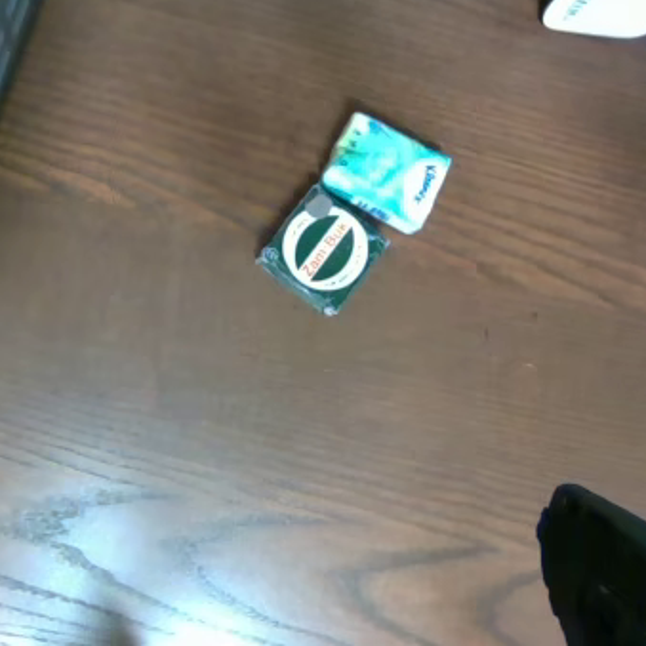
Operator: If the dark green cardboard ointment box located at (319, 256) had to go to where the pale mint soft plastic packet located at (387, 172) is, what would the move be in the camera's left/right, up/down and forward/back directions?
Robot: Right by 0.045 m, up by 0.054 m, forward by 0.001 m
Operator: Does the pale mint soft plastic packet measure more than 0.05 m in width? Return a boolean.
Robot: True
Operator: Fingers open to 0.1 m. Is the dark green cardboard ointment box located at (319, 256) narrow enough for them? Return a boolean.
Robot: True
